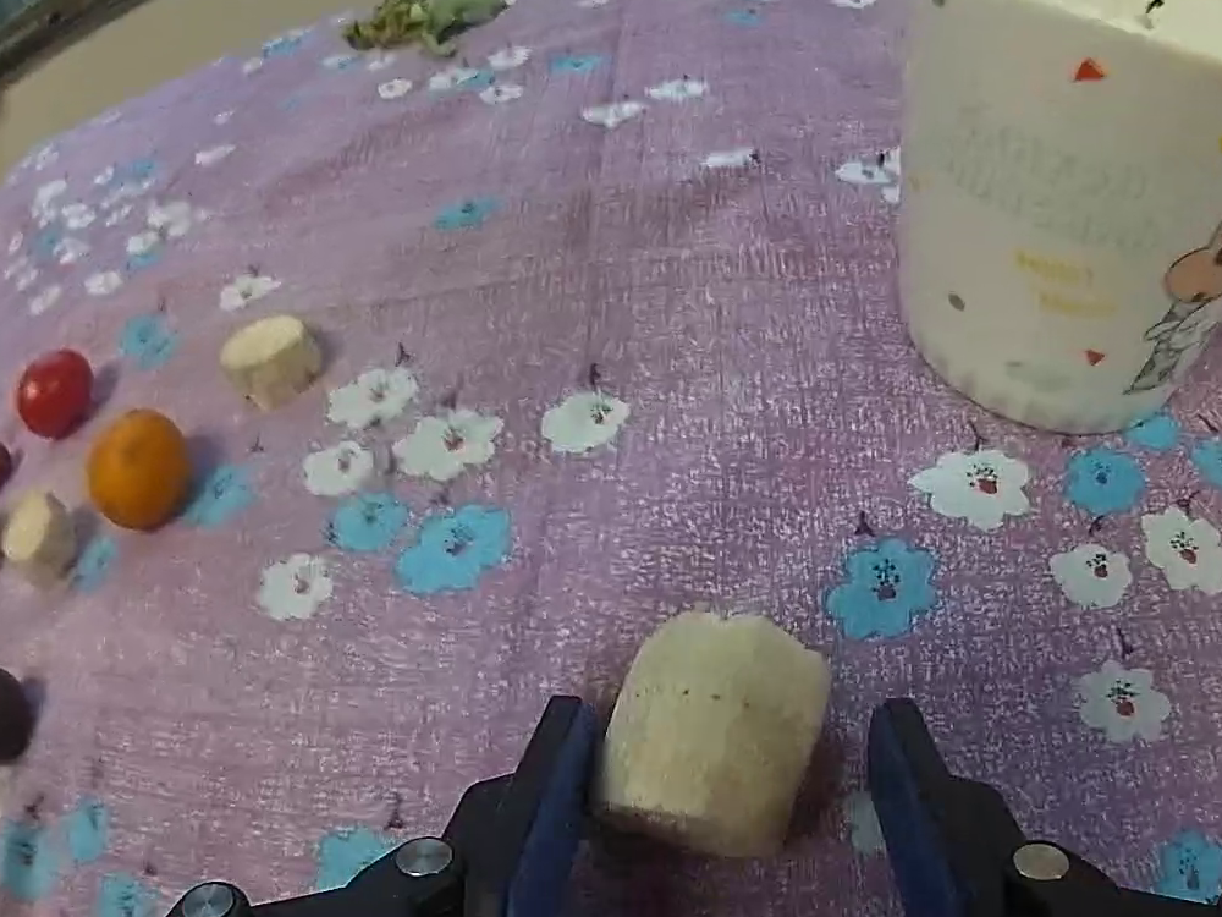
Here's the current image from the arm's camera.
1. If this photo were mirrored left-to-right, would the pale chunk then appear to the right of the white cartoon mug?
yes
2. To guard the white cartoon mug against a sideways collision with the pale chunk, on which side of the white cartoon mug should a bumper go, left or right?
left
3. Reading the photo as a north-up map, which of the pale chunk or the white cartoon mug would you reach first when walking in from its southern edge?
the pale chunk
